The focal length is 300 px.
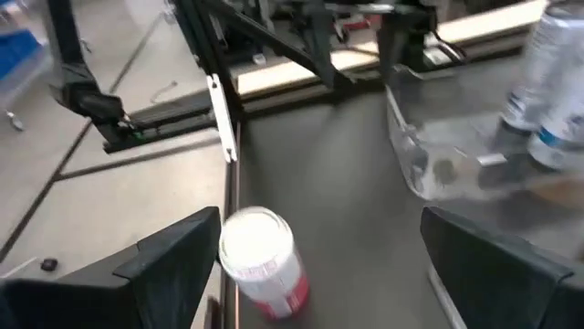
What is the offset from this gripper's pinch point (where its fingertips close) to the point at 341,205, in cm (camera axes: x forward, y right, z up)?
(29.0, 5.5, -3.3)

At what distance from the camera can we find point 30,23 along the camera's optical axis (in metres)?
3.282

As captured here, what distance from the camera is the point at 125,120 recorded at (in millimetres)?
603

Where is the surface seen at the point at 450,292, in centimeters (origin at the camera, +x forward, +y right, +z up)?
(9.0, 4.8, -3.9)

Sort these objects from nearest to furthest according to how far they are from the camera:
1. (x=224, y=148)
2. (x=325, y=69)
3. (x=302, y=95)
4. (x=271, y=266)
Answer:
(x=271, y=266) → (x=325, y=69) → (x=224, y=148) → (x=302, y=95)

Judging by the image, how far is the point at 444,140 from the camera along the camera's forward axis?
44.1 cm

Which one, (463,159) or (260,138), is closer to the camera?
(463,159)

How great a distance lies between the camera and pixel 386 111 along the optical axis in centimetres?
51.5

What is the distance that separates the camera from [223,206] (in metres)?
0.437

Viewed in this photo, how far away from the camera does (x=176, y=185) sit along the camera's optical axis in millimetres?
1707

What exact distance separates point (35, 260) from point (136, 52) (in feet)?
8.601

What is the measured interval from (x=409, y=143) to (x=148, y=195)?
5.536ft

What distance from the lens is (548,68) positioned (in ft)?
1.089

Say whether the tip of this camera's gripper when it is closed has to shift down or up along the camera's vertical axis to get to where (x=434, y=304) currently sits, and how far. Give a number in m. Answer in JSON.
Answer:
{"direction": "down", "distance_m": 0.119}

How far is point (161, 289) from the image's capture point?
0.227 feet

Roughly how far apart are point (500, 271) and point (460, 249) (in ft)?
0.047

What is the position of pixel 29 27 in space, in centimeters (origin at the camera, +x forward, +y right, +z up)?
(323.1, -288.8, 151.8)

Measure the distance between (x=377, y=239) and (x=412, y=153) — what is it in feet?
0.361

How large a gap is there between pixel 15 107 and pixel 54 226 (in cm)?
215.6

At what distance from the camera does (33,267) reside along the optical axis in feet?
4.826

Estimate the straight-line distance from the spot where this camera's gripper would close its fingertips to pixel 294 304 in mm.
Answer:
224

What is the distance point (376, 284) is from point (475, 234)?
26.3 centimetres

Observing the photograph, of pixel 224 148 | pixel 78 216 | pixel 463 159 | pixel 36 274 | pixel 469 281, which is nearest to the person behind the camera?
pixel 469 281

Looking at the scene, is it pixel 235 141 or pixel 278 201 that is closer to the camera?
pixel 278 201

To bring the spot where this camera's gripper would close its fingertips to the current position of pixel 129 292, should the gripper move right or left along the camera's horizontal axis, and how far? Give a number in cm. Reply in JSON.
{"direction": "left", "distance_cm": 4.3}

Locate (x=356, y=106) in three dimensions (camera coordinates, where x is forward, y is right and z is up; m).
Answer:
(0.543, 0.116, 0.110)

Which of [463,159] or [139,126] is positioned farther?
[139,126]
